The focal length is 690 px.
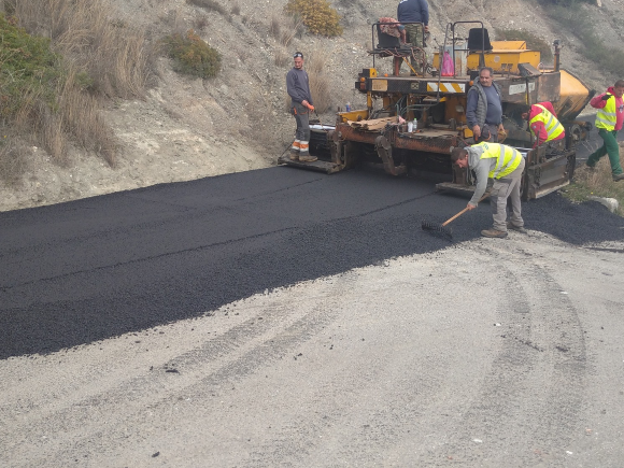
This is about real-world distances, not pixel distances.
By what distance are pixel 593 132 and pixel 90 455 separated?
13.0m

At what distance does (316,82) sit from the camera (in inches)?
517

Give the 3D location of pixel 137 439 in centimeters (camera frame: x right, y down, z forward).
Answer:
(-88, 103, 356)

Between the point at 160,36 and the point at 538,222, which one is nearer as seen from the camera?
the point at 538,222

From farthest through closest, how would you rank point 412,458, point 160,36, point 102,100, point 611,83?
point 611,83 → point 160,36 → point 102,100 → point 412,458

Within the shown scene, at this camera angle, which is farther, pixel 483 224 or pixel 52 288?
pixel 483 224

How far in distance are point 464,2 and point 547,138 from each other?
56.9 feet

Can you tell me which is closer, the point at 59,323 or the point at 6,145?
the point at 59,323

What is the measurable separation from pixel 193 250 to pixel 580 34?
22.1 meters

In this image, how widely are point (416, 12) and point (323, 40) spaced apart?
21.9 ft

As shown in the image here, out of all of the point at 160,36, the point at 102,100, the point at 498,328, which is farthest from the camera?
the point at 160,36

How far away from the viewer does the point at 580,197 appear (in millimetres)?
8928

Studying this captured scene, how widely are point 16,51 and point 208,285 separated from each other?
5.77 m

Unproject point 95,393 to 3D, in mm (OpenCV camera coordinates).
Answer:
(-1229, 904, 4018)

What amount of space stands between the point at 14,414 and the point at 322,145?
23.8ft

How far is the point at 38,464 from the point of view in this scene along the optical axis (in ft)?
11.1

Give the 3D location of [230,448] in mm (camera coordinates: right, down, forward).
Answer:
(-400, 1060, 3476)

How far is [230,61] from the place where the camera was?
43.6 ft

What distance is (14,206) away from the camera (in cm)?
829

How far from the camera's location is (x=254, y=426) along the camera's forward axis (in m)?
3.66

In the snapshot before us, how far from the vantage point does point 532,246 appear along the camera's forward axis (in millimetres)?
6984

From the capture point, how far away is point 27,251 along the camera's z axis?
650cm

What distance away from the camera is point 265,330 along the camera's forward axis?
15.8 ft
